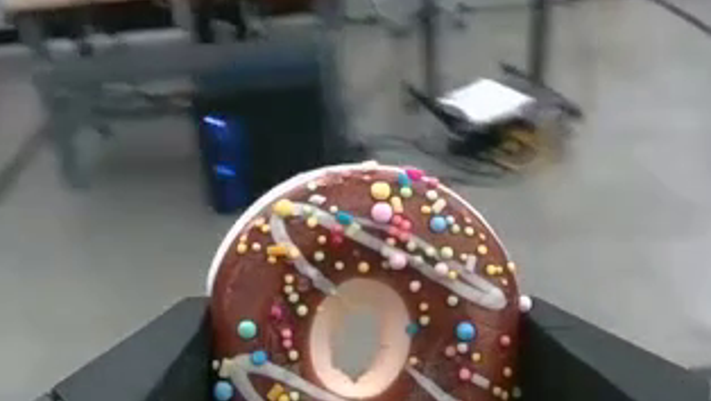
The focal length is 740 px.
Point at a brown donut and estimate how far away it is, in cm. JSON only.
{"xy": [361, 239], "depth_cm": 9.9}
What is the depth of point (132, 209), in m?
2.88
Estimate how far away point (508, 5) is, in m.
4.47
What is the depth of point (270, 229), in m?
0.10
